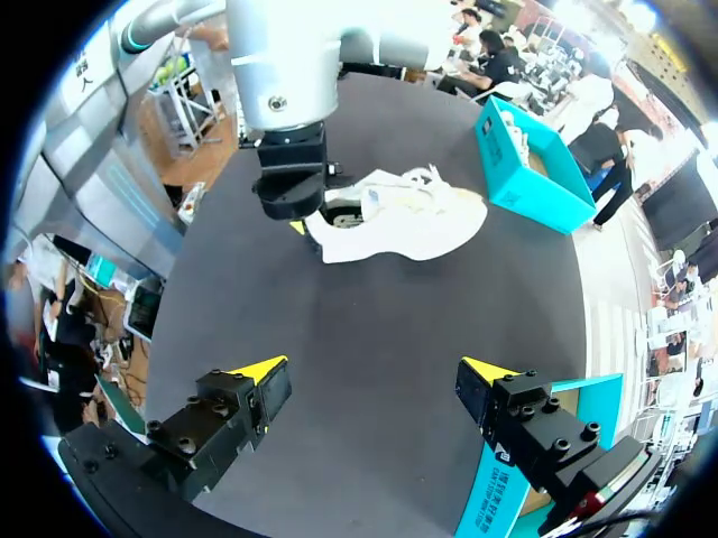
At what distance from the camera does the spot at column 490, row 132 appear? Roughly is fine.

51 centimeters

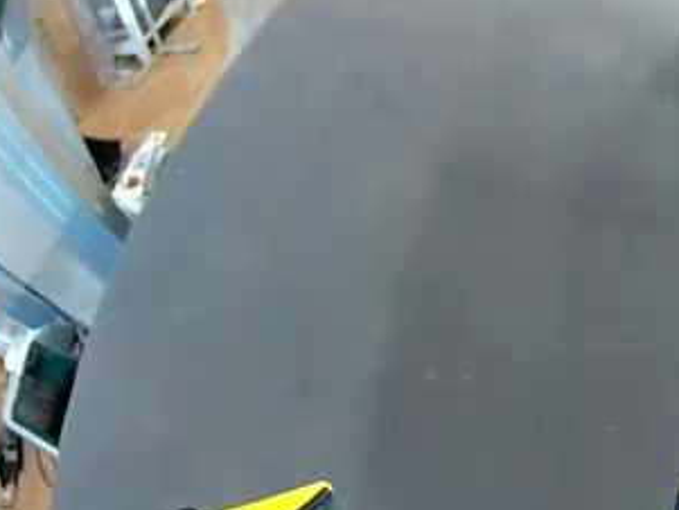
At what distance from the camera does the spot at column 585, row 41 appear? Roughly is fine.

52 centimeters

